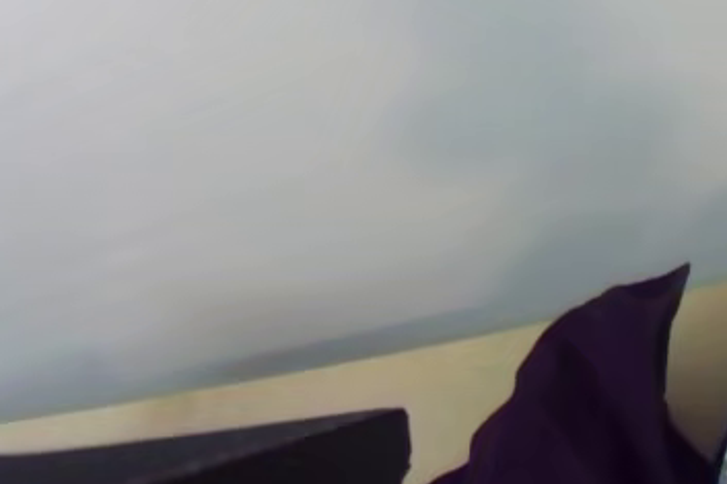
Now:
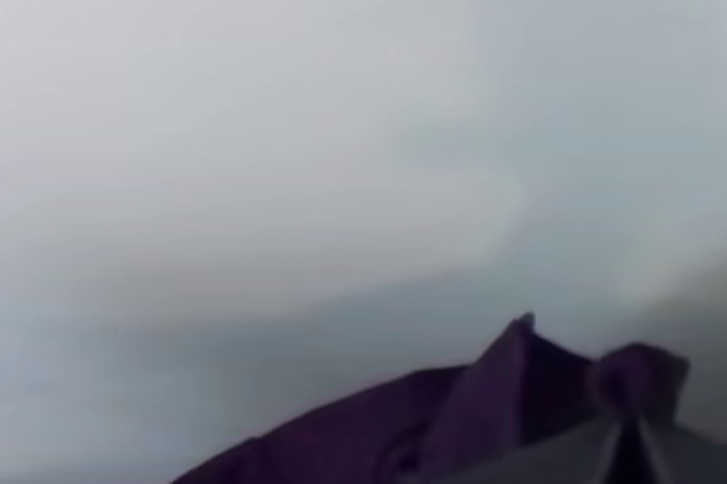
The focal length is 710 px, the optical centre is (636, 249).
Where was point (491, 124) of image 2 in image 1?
[358, 15]
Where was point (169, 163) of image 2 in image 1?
[122, 56]
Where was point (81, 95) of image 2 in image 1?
[60, 2]
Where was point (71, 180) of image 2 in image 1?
[43, 75]
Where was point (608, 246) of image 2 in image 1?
[452, 119]
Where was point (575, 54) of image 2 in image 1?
out of view
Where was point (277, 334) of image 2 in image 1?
[195, 212]
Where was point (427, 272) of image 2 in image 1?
[313, 146]
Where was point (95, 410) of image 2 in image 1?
[40, 308]
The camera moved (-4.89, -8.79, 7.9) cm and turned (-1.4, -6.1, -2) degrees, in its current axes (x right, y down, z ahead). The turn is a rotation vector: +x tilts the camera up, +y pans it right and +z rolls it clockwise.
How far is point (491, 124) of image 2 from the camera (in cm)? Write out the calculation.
Same point in image 1: (358, 15)
Lens distortion: too large to triangulate
Depth: about 27.2 cm
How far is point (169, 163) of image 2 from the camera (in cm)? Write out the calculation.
Same point in image 1: (122, 56)
Lens distortion: too large to triangulate
Depth: about 25.2 cm
